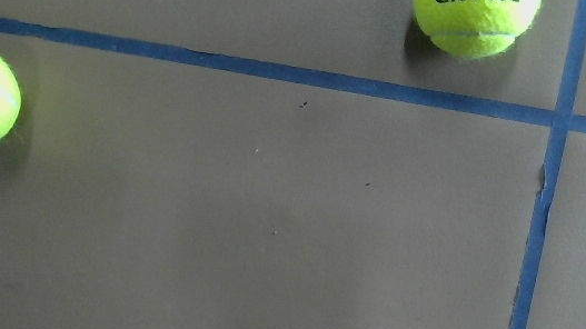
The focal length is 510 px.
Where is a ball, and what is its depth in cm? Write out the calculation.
Pixel: (473, 7)
Endpoints: (414, 9), (537, 9)
Size in the image = 537 − 414 = 123 px
True size ≈ 6.5 cm
Depth = focal length × true size ÷ size in the image = 510 × 6.5 ÷ 123 = 27.0 cm
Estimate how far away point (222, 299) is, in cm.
34.0
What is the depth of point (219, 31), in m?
0.331
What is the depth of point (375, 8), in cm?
32.3
